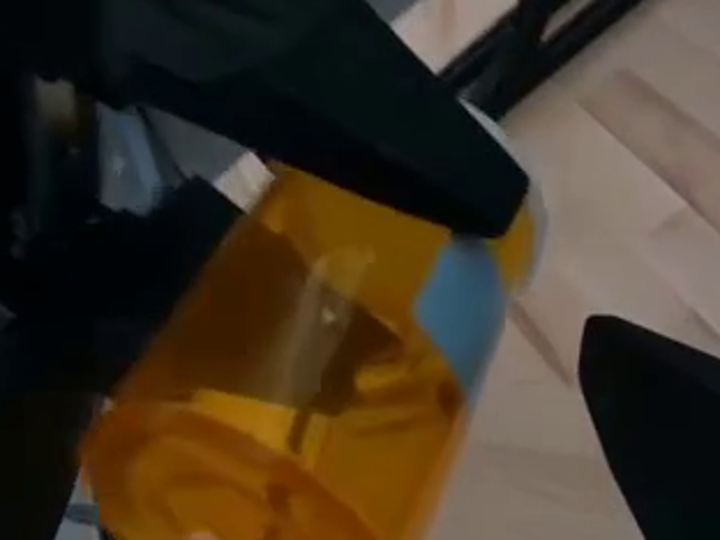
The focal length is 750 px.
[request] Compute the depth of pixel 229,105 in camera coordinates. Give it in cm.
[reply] 9.2 cm.
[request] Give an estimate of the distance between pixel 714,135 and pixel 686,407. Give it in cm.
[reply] 50.1 cm.
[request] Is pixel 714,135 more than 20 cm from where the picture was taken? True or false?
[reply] True.
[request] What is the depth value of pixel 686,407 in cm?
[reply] 9.0 cm.
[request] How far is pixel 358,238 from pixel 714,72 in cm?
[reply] 53.7 cm.
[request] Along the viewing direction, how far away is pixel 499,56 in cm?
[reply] 60.1 cm.
